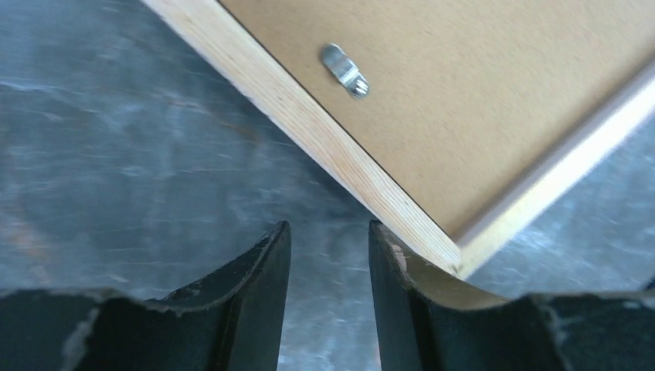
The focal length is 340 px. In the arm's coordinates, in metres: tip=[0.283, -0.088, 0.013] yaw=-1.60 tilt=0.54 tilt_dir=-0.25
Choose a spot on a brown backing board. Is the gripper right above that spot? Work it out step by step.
Brown backing board: pixel (490, 73)
Spot straight below the gripper: (326, 221)
Error right in the picture ~ 0.065 m
Error up in the picture ~ 0.066 m
Picture right, in the arm's axes = (cos(yaw), sin(yaw)) = (cos(-1.60), sin(-1.60)) = (-0.029, -1.000)
Picture up, in the arm's axes = (-sin(yaw), cos(yaw)) = (1.000, -0.029)
Move = error right * picture right + error up * picture up = 0.065 * (-0.029, -1.000) + 0.066 * (1.000, -0.029) = (0.064, -0.067) m
Target = tip + move = (0.283, -0.088) + (0.064, -0.067) = (0.347, -0.155) m
Length of the move = sqrt(0.064**2 + (-0.067)**2) = 0.093 m
Lined up (within 0.02 m)? 0.093 >= 0.02, so no
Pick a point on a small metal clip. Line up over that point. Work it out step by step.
Small metal clip: pixel (337, 62)
Spot straight below the gripper: (326, 221)
Error right in the picture ~ 0.003 m
Error up in the picture ~ 0.070 m
Picture right, in the arm's axes = (cos(yaw), sin(yaw)) = (cos(-1.60), sin(-1.60)) = (-0.029, -1.000)
Picture up, in the arm's axes = (-sin(yaw), cos(yaw)) = (1.000, -0.029)
Move = error right * picture right + error up * picture up = 0.003 * (-0.029, -1.000) + 0.070 * (1.000, -0.029) = (0.070, -0.005) m
Target = tip + move = (0.283, -0.088) + (0.070, -0.005) = (0.353, -0.093) m
Length of the move = sqrt(0.070**2 + (-0.005)**2) = 0.070 m
Already lined up (within 0.02 m)? 0.070 >= 0.02, so no
